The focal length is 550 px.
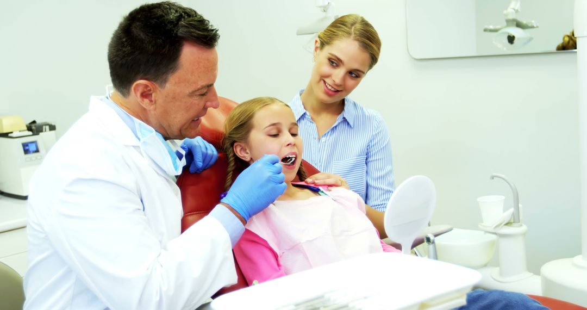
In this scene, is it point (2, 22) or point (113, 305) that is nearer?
point (113, 305)

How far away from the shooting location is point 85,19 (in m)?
3.01

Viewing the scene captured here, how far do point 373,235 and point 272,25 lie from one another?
1847 millimetres

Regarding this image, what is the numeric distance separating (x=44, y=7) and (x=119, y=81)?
1903 millimetres

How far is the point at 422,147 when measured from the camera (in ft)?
8.32

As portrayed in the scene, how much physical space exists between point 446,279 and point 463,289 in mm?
30

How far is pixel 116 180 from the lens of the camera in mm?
1121

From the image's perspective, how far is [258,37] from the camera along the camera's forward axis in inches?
126

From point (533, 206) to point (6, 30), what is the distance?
257 centimetres

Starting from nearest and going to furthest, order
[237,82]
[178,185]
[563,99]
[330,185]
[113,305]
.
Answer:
[113,305] < [178,185] < [330,185] < [563,99] < [237,82]

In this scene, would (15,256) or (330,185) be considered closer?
(330,185)

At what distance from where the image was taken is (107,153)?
1169 millimetres

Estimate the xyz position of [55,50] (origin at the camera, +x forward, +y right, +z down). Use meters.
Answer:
(2.88, -1.26, -0.55)

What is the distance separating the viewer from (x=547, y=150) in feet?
7.13

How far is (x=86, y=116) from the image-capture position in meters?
1.26

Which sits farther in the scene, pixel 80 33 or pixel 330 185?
pixel 80 33

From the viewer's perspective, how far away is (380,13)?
2592 mm

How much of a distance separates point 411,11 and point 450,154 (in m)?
0.66

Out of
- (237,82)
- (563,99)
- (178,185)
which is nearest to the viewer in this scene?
(178,185)

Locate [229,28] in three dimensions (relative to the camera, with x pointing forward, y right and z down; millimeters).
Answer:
(3363, -396, -777)

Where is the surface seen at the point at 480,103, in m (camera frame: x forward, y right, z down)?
(2.31, 0.79, -0.22)

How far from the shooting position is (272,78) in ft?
10.3

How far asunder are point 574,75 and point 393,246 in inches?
39.0
